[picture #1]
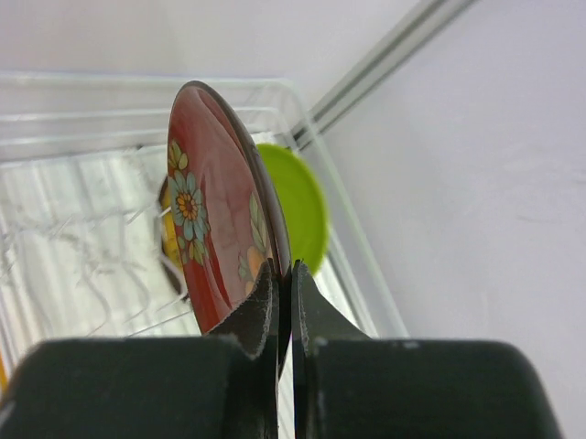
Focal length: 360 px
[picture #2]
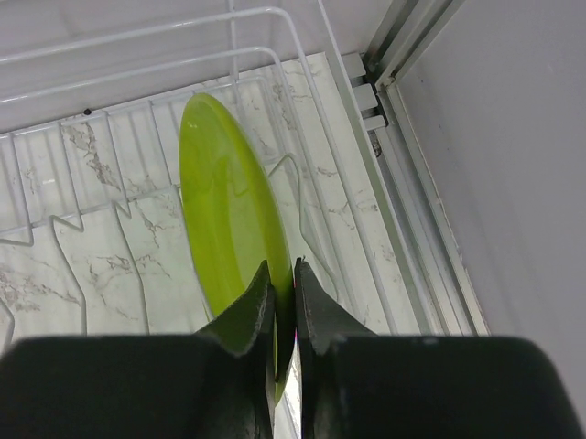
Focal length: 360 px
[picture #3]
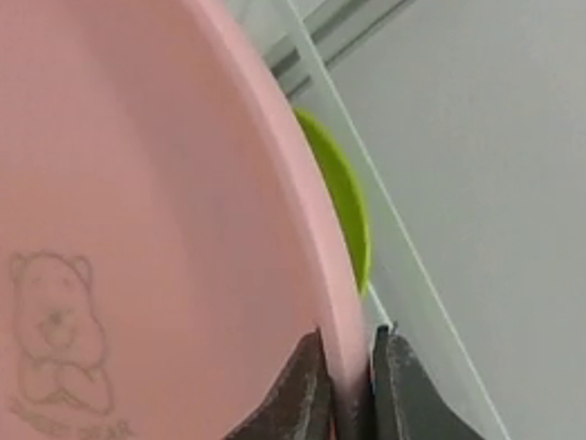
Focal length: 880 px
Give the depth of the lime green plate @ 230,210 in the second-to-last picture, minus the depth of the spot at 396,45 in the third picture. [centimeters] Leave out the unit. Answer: -37.6
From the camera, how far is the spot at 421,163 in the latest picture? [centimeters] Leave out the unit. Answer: 58.3
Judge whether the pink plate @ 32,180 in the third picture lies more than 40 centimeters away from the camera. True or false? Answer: False.
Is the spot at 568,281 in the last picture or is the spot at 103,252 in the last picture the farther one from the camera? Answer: spot at 568,281 in the last picture
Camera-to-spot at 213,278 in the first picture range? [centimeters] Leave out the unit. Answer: 20.5
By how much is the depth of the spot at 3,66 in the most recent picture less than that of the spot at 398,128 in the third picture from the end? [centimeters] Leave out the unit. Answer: 24.6
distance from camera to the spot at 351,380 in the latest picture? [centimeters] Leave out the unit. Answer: 12.0
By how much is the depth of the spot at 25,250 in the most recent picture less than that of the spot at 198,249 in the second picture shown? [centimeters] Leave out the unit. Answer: 3.7
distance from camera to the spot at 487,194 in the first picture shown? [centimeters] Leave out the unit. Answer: 37.6
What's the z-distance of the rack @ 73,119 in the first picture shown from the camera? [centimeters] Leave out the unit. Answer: 29.4
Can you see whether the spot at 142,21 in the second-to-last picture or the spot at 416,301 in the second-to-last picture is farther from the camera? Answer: spot at 416,301 in the second-to-last picture
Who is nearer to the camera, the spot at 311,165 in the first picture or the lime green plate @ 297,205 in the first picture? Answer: lime green plate @ 297,205 in the first picture
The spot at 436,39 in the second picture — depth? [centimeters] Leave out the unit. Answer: 25.9
